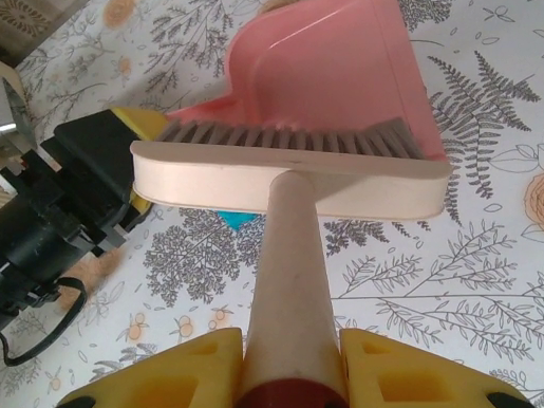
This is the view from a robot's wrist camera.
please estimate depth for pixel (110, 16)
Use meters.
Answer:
0.407 meters.
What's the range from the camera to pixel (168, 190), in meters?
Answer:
0.189 meters.
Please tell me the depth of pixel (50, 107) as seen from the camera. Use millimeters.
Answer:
418 millimeters.
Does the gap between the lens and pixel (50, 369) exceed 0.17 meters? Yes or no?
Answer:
Yes.
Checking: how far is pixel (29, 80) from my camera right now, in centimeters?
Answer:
44.2 centimeters.
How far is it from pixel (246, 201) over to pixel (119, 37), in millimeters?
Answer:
294 millimeters.
